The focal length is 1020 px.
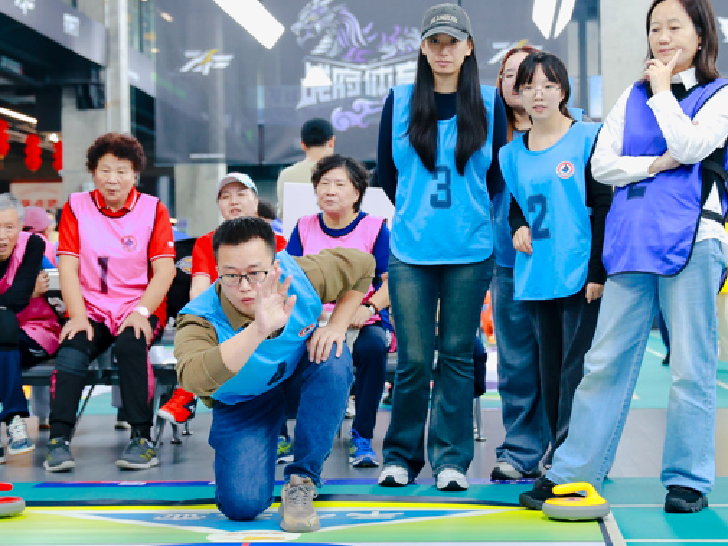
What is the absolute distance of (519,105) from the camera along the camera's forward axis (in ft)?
13.8

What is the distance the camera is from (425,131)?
3.84 metres

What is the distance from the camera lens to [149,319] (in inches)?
189

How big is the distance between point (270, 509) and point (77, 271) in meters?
1.83

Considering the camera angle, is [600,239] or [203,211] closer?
[600,239]

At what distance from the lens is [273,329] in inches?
115

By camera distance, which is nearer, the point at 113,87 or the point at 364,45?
the point at 364,45

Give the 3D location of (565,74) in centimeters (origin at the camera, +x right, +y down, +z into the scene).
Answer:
(76, -75, 388)

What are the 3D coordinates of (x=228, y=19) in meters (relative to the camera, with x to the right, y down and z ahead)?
(-1.68, -3.14, 12.76)

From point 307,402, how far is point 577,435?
3.01 feet

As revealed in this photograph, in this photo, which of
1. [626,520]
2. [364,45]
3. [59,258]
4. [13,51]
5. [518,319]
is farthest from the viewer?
[13,51]

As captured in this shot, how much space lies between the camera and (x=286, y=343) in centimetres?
329

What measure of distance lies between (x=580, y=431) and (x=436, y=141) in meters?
1.20

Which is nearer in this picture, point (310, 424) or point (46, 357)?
point (310, 424)

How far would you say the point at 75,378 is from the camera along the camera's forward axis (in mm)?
4674

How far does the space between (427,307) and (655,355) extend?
6.92 m

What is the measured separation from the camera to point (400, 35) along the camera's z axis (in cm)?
1267

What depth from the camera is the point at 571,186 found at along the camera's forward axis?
3.74 metres

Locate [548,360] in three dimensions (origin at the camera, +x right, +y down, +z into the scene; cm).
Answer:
(72, 34, 399)

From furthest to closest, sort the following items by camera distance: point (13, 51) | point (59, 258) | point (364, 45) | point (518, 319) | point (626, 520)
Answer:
point (13, 51), point (364, 45), point (59, 258), point (518, 319), point (626, 520)

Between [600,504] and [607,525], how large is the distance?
0.08 meters

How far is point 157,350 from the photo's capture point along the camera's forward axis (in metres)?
5.22

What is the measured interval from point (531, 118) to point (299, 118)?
29.6 ft
